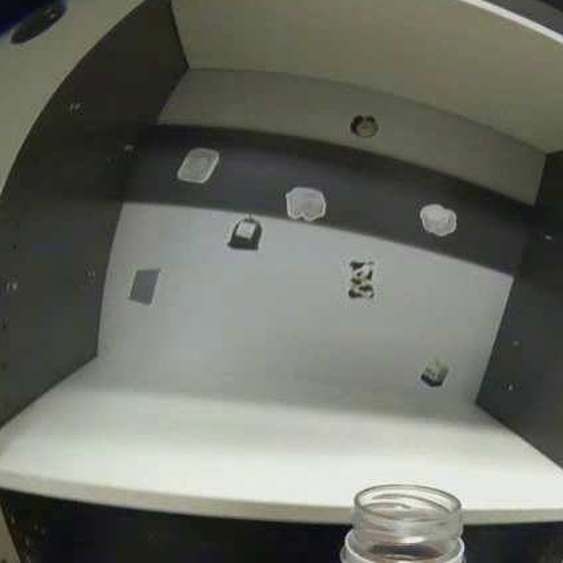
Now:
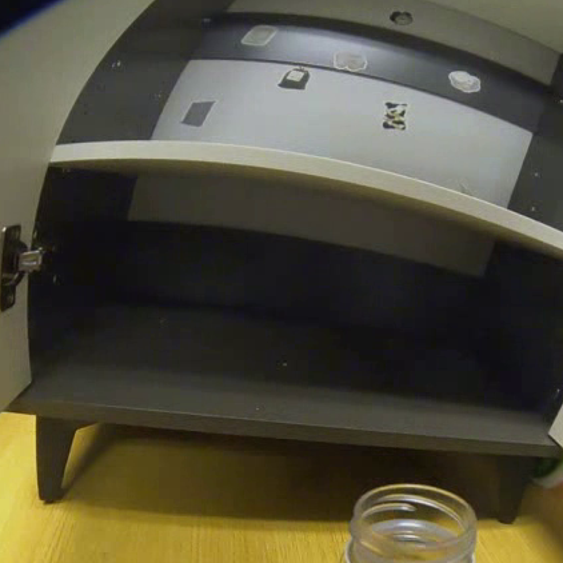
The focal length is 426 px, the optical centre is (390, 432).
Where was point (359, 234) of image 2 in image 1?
hidden
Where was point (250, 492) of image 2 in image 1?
out of view
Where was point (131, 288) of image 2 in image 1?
hidden
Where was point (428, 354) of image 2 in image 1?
hidden
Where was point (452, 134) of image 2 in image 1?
[425, 296]
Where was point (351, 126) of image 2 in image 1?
[314, 297]
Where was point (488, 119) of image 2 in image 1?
[464, 267]
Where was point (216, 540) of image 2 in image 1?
out of view
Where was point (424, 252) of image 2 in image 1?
hidden
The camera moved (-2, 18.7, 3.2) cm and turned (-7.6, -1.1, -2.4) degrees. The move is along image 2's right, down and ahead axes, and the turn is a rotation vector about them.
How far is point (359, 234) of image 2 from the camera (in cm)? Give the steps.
Same point in image 1: hidden, so can't triangulate
Depth by eye: about 45.3 cm
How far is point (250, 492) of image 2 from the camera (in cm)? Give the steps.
Same point in image 1: out of view, so can't triangulate
Depth by eye: about 36.8 cm
